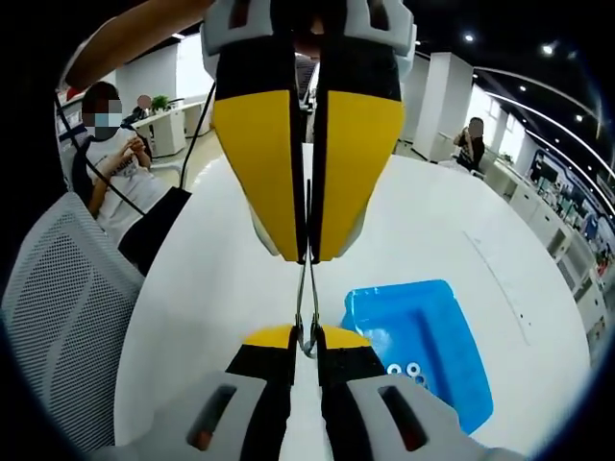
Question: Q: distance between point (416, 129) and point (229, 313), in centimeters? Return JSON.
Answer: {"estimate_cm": 487.8}

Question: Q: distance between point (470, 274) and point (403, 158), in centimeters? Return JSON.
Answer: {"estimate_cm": 55.3}

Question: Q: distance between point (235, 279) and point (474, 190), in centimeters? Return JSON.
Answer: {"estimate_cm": 84.6}

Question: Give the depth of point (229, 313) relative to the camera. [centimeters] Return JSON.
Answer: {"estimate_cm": 19.1}

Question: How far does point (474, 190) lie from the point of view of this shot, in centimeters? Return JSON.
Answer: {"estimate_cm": 58.9}

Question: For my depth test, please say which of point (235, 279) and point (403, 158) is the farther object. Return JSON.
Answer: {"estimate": "point (403, 158)"}

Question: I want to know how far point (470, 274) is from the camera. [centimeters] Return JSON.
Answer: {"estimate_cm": 26.4}

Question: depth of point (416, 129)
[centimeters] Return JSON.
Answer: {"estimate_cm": 362.6}

